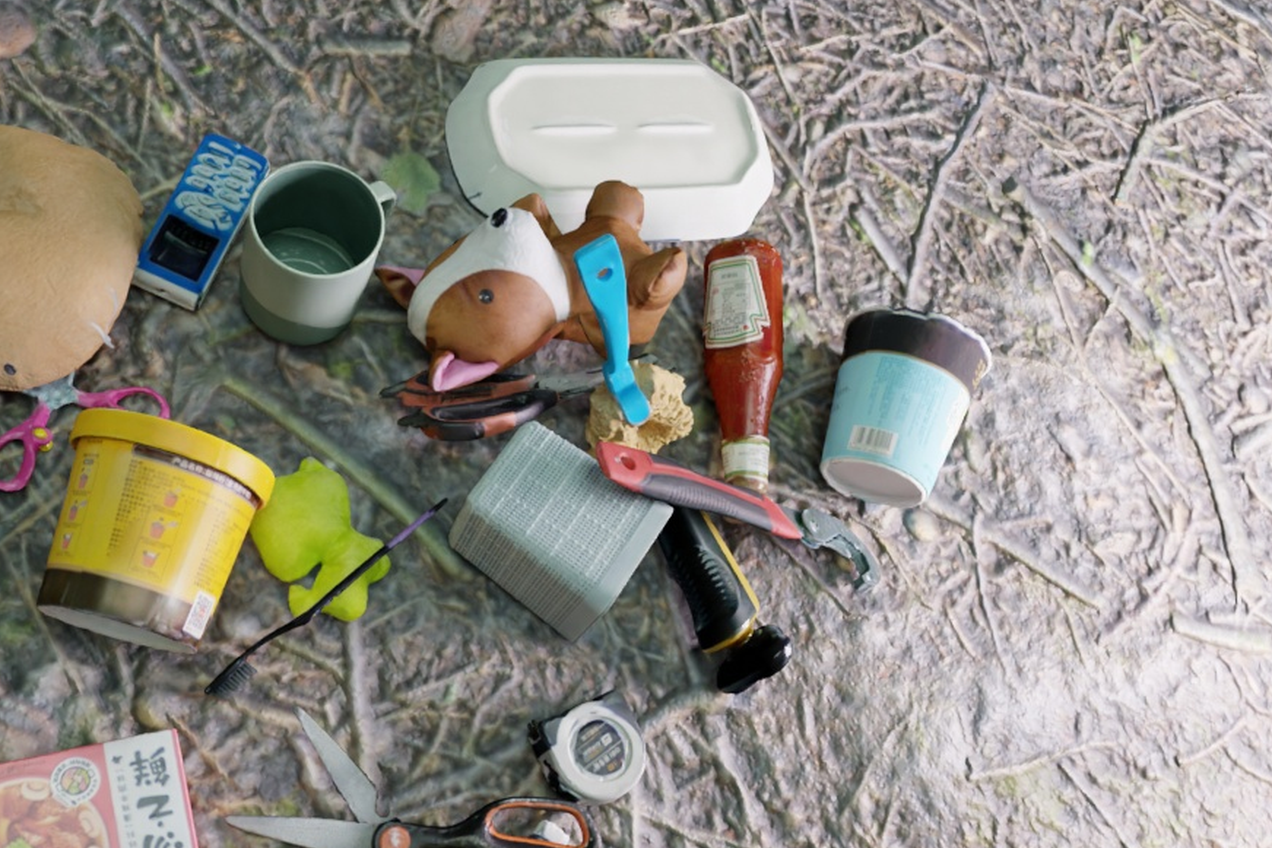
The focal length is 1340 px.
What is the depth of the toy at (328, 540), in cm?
84.7
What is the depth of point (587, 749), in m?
0.838
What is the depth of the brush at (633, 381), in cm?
84.2
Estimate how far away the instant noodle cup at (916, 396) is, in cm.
97.5
